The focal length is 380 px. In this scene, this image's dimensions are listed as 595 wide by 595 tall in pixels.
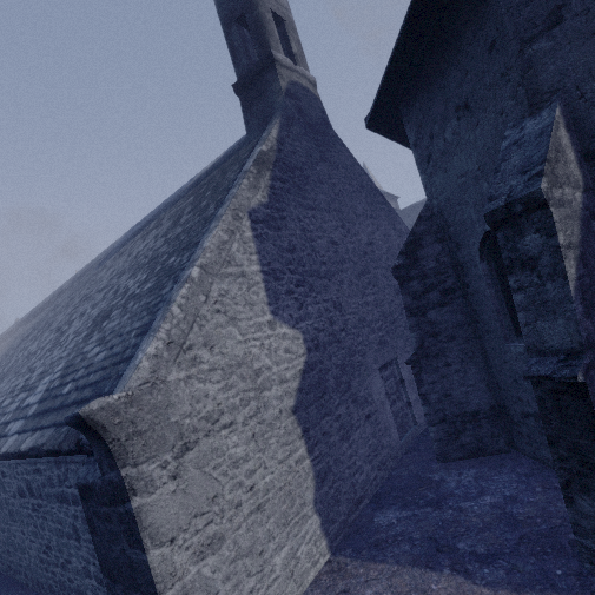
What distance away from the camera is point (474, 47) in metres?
5.43

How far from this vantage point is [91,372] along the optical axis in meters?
5.99

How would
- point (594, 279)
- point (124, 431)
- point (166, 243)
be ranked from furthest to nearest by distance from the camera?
1. point (166, 243)
2. point (594, 279)
3. point (124, 431)

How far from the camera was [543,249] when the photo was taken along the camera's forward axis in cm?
398

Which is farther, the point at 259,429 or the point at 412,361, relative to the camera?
the point at 412,361

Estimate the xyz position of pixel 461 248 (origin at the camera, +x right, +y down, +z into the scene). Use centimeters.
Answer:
(305, -90, 714)

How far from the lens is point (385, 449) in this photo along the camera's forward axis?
7.85 m

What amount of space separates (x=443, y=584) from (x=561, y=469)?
1948mm

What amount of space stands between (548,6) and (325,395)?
5.91 m

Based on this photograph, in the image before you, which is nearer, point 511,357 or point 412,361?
point 511,357

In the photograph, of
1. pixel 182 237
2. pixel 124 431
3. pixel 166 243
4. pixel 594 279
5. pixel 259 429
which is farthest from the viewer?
pixel 166 243

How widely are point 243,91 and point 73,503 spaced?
9.46m

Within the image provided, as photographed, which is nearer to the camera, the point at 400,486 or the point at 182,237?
the point at 400,486

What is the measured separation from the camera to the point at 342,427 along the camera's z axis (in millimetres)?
6747

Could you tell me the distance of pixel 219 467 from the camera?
14.3 feet

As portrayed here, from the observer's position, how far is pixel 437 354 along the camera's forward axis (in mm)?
7494

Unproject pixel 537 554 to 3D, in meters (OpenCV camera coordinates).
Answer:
(2.90, 3.11, 4.34)

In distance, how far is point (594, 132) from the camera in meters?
4.36

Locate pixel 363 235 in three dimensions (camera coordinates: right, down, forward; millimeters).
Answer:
(1731, -1603, 10059)

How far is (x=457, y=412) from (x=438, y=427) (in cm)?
47

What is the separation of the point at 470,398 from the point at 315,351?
10.8 feet

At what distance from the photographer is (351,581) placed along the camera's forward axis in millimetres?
4777

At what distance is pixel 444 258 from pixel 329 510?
5.06 m
